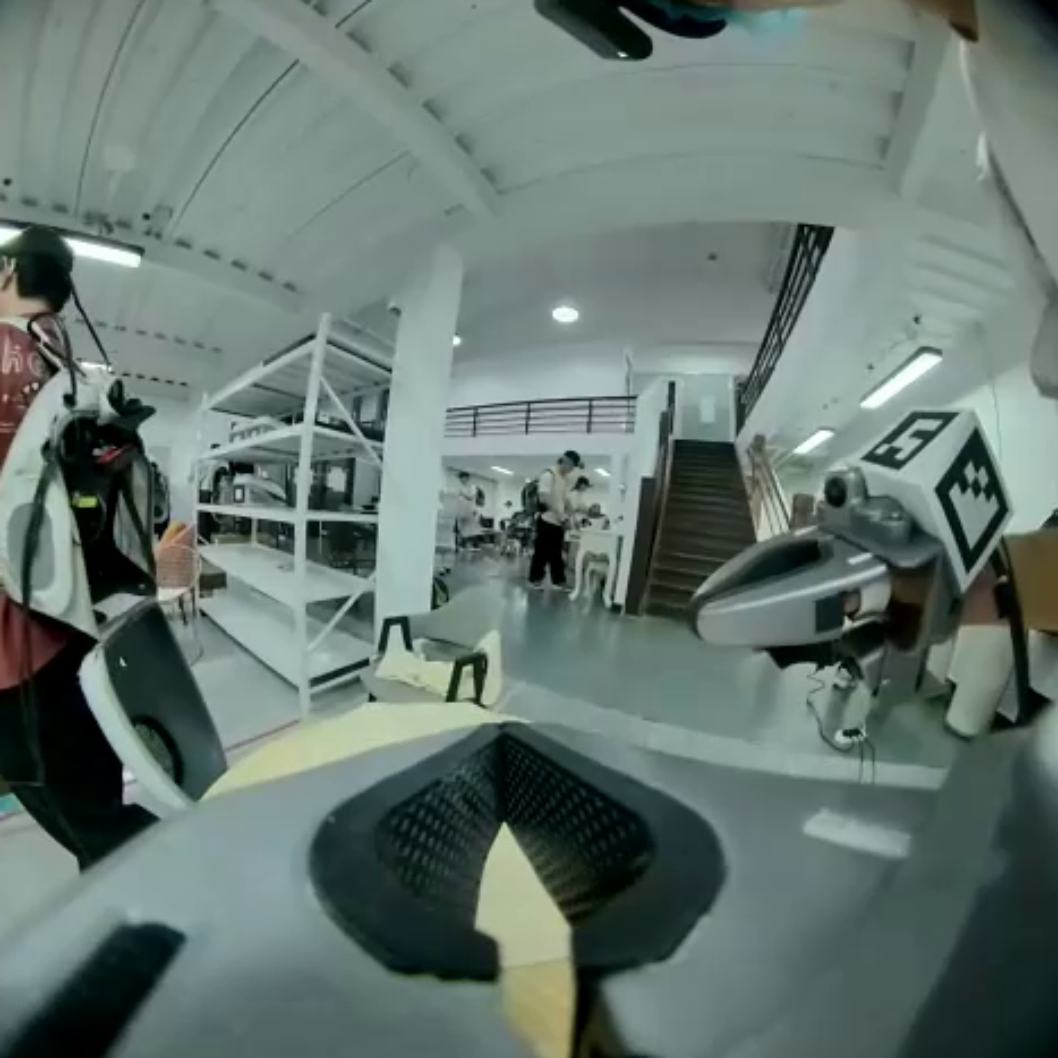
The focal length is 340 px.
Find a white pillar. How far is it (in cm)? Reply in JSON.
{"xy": [431, 295], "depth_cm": 154.4}
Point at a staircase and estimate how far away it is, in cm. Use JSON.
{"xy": [710, 515], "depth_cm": 388.8}
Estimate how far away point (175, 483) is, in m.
3.78
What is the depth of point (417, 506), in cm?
180.5
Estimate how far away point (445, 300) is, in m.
1.60
